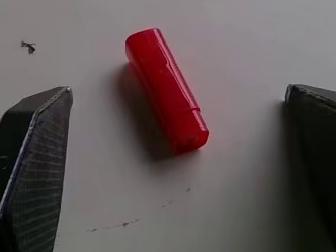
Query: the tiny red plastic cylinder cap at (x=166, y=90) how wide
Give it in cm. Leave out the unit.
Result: 1.0
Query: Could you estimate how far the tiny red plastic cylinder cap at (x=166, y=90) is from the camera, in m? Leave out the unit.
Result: 0.097
